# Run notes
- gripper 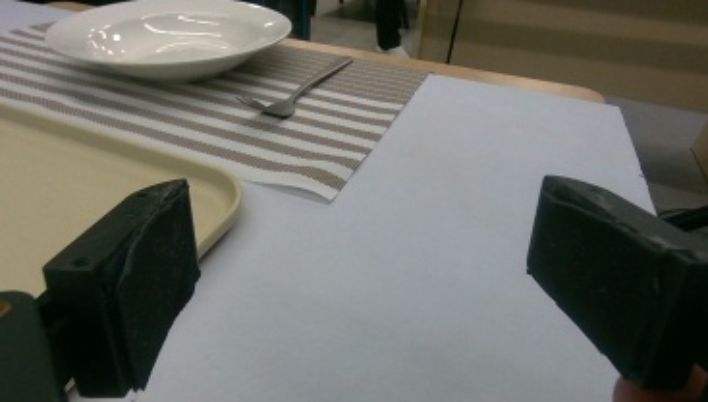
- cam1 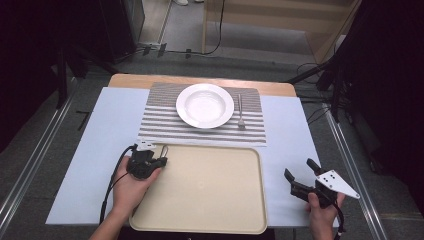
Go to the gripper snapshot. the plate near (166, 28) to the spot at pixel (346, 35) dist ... 2737 millimetres.
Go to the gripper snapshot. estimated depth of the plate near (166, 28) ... 439 millimetres.
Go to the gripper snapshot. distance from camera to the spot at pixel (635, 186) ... 277 millimetres.
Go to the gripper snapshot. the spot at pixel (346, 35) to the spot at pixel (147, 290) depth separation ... 2915 millimetres.
